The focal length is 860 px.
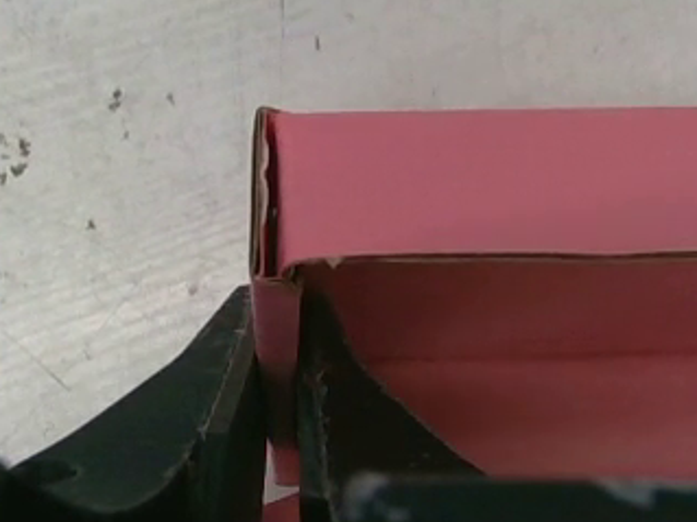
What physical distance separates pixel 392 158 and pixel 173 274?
0.309 feet

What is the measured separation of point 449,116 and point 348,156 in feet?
0.043

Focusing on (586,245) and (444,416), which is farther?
(444,416)

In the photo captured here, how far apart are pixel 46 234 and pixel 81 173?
0.015 meters

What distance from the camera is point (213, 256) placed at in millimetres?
183

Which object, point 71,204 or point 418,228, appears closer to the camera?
point 418,228

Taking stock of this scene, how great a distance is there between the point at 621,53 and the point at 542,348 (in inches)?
3.05

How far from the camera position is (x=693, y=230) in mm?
97

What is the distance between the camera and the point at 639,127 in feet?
0.335

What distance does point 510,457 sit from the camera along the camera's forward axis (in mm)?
163

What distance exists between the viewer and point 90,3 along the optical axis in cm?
19.0

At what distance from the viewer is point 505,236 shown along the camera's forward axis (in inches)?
3.78

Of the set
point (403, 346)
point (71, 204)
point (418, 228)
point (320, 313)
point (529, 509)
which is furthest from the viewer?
point (71, 204)

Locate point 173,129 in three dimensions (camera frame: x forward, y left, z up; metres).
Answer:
(0.187, 0.039, 0.029)

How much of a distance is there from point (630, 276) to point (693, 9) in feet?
0.325

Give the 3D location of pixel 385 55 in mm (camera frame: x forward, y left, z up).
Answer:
(192, -8, 46)

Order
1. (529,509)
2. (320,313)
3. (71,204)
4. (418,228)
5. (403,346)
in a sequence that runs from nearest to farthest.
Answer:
(529,509)
(418,228)
(320,313)
(403,346)
(71,204)

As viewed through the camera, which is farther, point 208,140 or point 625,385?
point 208,140

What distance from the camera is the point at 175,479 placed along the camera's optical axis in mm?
71

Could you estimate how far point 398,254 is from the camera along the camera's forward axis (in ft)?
0.311

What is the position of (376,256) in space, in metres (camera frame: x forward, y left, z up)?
(0.095, -0.003, 0.001)

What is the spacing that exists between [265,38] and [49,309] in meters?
0.076

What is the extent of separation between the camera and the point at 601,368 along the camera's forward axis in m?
0.166
